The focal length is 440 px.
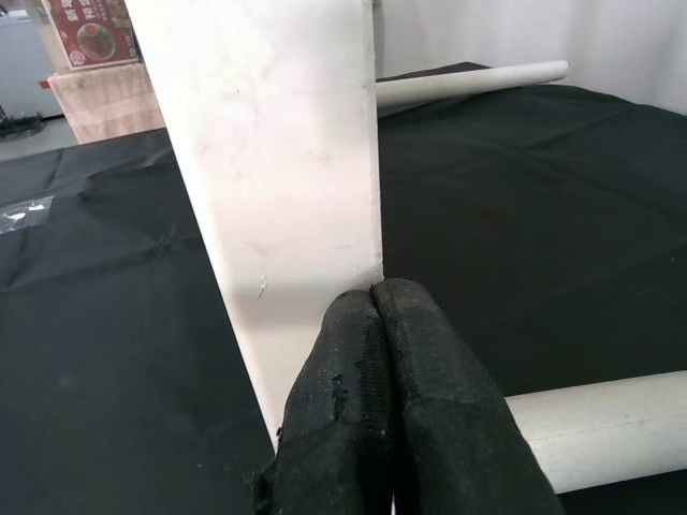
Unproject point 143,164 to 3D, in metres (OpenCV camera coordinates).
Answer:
(-0.226, -0.104, 0.488)

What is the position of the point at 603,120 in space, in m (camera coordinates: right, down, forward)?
(0.282, -0.152, 0.487)

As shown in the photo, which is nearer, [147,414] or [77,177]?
[147,414]

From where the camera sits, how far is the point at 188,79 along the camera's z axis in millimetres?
79

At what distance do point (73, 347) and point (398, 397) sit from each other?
0.864 ft

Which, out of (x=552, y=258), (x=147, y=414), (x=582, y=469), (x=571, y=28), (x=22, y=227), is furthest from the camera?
(x=571, y=28)

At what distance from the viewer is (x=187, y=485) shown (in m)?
0.185

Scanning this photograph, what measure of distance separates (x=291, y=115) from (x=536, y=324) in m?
0.209

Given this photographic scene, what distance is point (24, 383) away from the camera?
0.242 meters

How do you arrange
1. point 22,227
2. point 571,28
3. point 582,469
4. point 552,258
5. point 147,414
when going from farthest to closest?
point 571,28 → point 22,227 → point 552,258 → point 147,414 → point 582,469

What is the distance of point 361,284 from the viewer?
0.099 meters

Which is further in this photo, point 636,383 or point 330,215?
point 636,383

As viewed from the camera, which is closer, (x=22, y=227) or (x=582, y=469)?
(x=582, y=469)

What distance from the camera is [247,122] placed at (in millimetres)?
83

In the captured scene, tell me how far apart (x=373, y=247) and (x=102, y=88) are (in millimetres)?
1393

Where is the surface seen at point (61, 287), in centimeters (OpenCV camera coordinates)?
(-20.4, 2.0, 31.4)

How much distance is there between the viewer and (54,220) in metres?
0.402

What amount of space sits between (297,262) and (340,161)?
24 mm

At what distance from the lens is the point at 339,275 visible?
0.322ft

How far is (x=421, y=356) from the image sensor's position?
0.066 meters

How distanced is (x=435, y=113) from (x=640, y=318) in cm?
39.5

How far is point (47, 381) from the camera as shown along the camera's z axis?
242 millimetres
